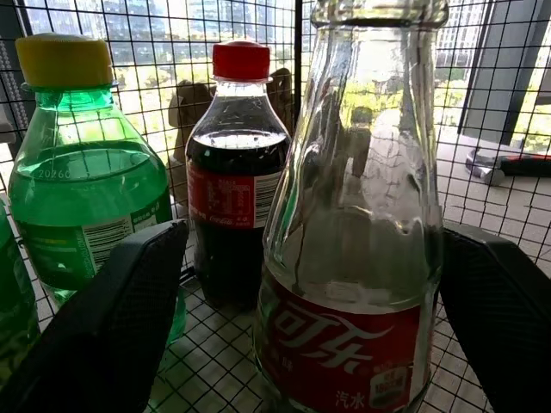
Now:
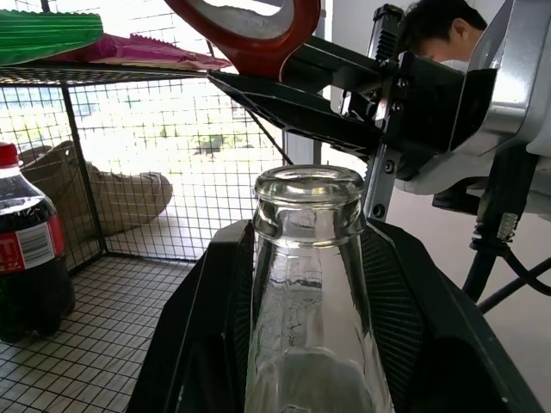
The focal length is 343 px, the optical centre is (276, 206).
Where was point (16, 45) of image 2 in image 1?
out of view
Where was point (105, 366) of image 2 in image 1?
hidden
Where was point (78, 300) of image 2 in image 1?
hidden
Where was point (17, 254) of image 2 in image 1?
[250, 207]
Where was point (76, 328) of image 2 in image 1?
hidden
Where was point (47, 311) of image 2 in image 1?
hidden
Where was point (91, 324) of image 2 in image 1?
hidden
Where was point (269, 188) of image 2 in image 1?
moved
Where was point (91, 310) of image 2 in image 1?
hidden
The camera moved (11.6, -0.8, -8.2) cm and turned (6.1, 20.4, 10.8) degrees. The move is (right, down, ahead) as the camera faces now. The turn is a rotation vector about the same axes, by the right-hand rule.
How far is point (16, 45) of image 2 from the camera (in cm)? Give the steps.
Same point in image 1: out of view, so can't triangulate
Depth by eye ≈ 11.9 cm
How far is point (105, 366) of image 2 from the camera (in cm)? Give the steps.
Same point in image 1: hidden, so can't triangulate
Depth by eye ≈ 24.6 cm
